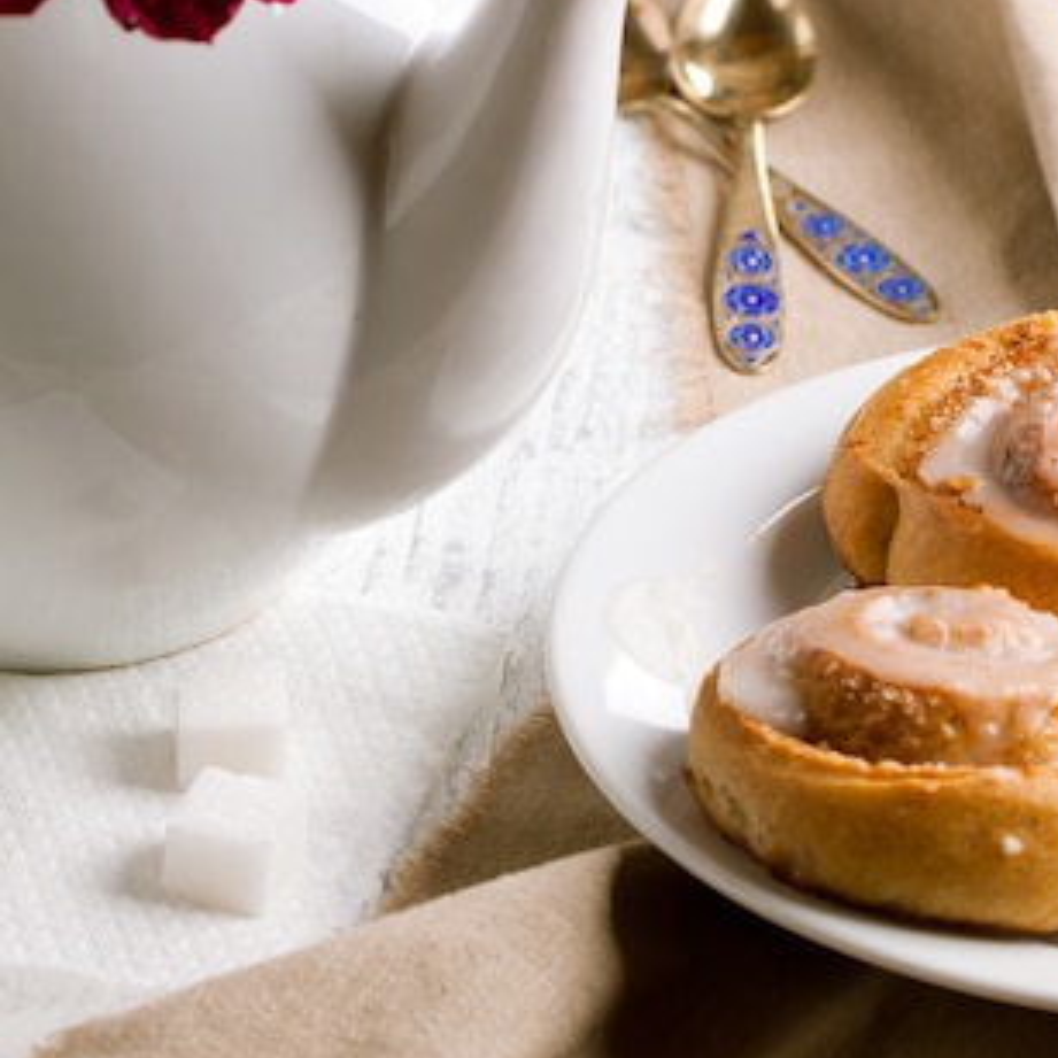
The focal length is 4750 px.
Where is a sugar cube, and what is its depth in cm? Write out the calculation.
Pixel: (232, 842)
Edge pixels: (180, 901), (284, 784)
Span in the image = √((284 − 180)² + (901 − 784)²) = 157 px
Physical span ≈ 2.3 cm
Depth = focal length × physical span ÷ span in the image = 4750 × 2.3 ÷ 157 = 69.6 cm
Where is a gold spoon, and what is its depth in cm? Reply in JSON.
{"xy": [746, 91], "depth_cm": 94.1}
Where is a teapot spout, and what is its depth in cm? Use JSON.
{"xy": [491, 198], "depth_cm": 70.6}
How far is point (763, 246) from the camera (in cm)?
88.8
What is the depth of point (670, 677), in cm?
72.2
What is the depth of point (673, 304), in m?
0.872
